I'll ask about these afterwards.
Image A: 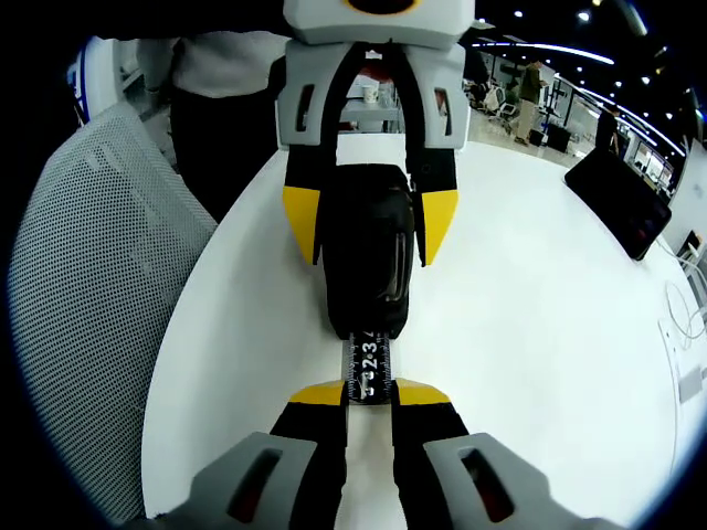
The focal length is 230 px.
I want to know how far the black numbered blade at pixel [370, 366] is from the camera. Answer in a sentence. The black numbered blade at pixel [370, 366] has a depth from the camera of 12.3 cm.
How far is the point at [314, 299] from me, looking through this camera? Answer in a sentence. The distance from the camera to the point at [314, 299] is 16.2 cm.
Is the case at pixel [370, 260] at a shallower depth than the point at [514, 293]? Yes.
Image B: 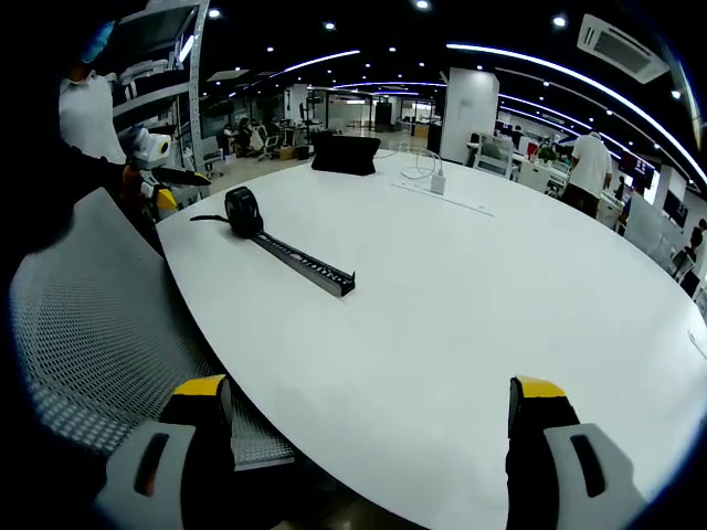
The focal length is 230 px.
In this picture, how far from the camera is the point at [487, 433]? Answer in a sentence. From the lens, the point at [487, 433] is about 14.5 cm away.
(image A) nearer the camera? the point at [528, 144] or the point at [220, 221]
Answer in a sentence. Looking at the point at [528, 144] and the point at [220, 221], what sits nearer the lens is the point at [220, 221].
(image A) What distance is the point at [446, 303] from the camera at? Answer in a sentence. Measured from the camera, the point at [446, 303] is 15.7 cm away.
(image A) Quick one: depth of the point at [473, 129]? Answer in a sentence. The camera sees the point at [473, 129] at a depth of 273.0 cm.
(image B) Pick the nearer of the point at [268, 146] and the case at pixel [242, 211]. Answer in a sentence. In the depth comparison of the point at [268, 146] and the case at pixel [242, 211], the closer one is the case at pixel [242, 211].
